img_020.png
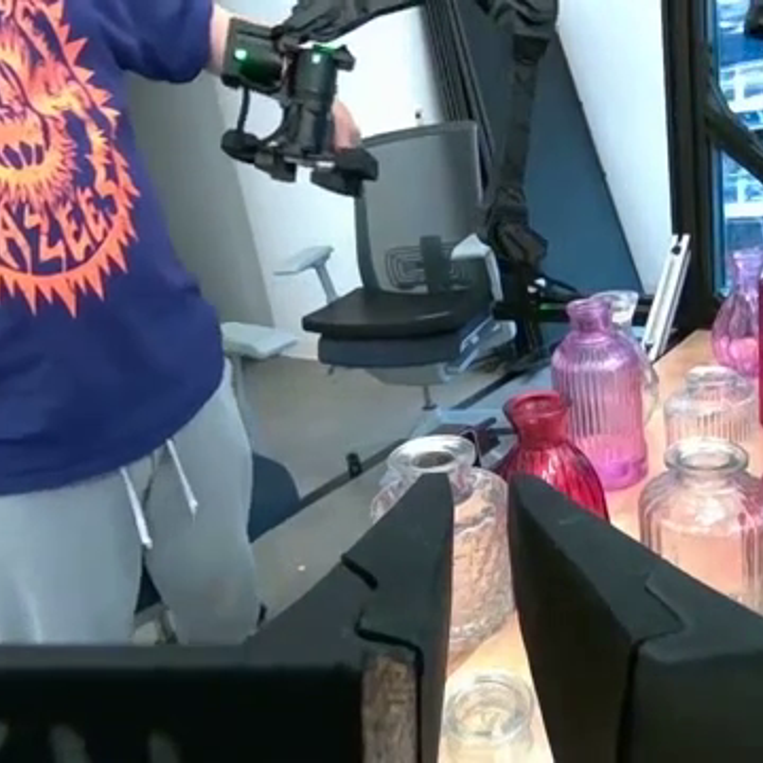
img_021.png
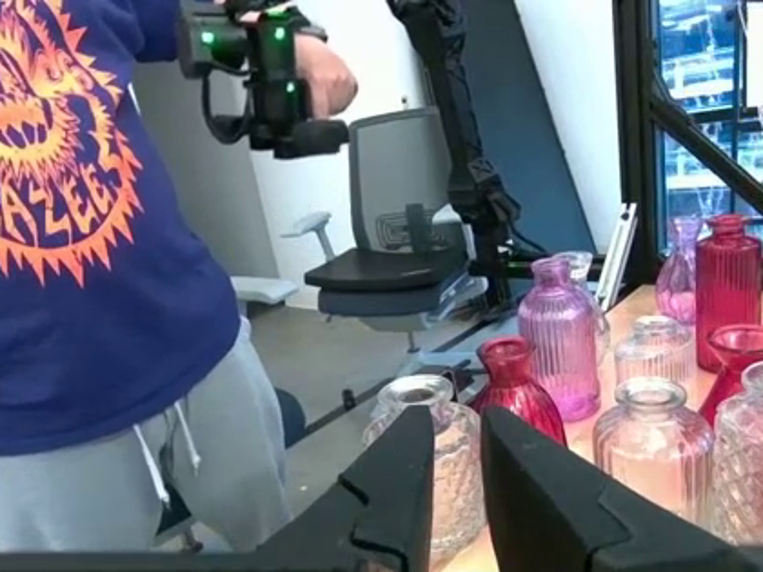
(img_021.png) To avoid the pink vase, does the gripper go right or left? left
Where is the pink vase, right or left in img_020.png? right
